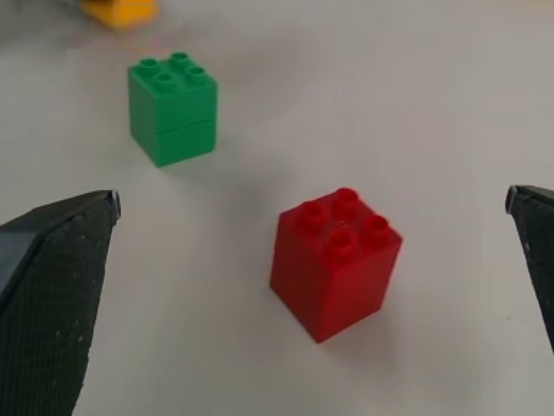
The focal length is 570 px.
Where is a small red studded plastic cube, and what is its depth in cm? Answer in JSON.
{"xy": [337, 249], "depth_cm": 17.9}
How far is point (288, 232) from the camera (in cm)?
19.1
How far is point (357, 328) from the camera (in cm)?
20.8
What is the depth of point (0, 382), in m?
0.061
